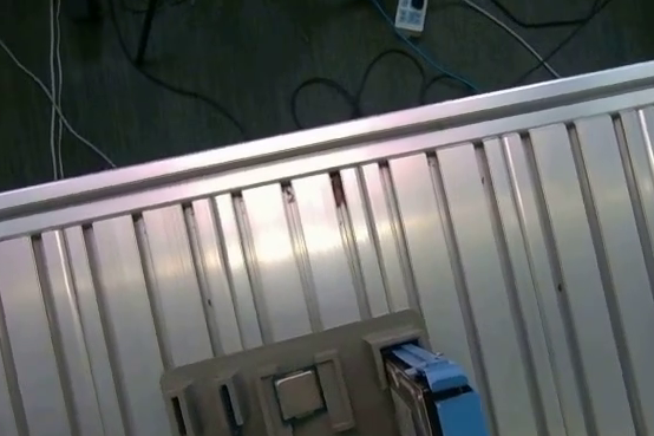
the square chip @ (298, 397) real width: 3.2 cm
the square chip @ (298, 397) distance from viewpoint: 35.1 cm
